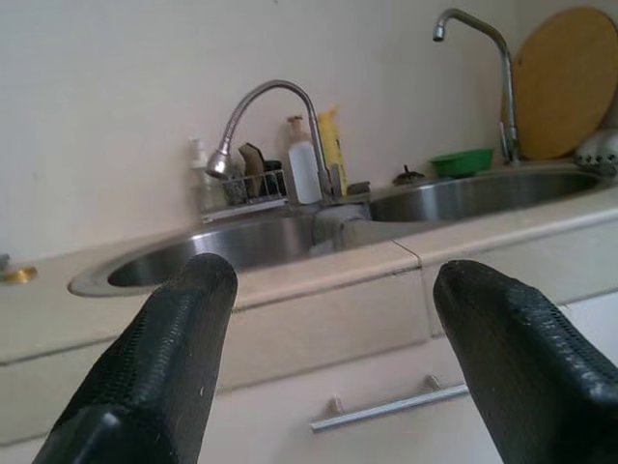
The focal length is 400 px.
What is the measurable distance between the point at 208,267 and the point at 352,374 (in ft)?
1.017

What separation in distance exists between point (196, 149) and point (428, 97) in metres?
0.540

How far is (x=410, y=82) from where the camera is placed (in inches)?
35.29

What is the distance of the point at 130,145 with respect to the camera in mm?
850

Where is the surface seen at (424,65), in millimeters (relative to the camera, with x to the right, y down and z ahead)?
(259, -386, 893)

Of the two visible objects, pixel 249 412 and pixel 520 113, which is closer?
pixel 249 412

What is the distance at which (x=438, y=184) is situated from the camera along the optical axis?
0.835 m

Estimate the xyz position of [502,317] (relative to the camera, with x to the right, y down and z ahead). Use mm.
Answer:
(35, 15, 71)

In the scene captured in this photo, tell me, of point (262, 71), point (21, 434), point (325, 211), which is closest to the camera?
point (21, 434)

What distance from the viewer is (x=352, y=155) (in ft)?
2.985

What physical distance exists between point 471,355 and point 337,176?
27.43 inches

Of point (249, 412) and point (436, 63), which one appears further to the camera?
point (436, 63)

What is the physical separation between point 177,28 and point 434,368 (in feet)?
2.744

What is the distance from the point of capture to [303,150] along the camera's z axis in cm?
83.5

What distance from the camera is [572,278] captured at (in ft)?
1.227

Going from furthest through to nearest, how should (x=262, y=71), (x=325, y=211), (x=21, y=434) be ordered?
(x=262, y=71) > (x=325, y=211) > (x=21, y=434)

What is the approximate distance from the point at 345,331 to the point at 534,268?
18.8 centimetres

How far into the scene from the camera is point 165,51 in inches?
32.96

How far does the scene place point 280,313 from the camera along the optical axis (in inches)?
13.64

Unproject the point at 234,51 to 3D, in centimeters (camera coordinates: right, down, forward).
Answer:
(-16.9, -39.6, 84.8)

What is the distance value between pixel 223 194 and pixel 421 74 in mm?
527

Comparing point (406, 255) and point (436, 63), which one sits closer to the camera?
point (406, 255)

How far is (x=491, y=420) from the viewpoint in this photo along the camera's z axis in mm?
78
